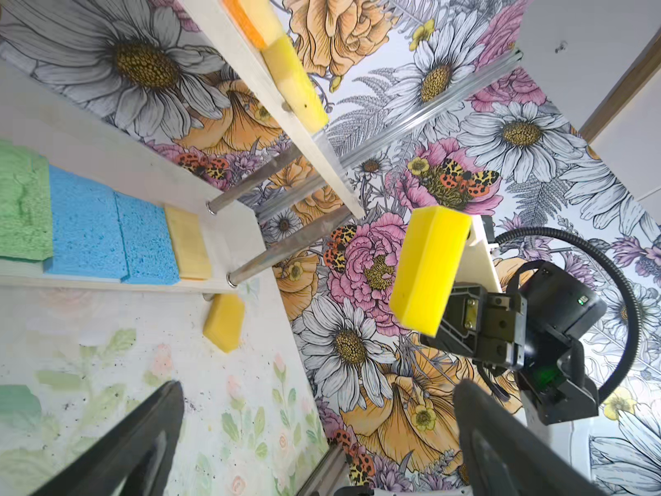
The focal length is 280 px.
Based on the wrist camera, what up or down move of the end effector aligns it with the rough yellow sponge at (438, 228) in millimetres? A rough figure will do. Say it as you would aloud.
up four millimetres
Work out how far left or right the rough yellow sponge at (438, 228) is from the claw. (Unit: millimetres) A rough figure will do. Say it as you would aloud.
right eighty-eight millimetres
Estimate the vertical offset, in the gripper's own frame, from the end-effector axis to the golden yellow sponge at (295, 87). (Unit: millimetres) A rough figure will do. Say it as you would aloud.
up eighty-nine millimetres
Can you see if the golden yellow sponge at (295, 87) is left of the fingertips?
yes
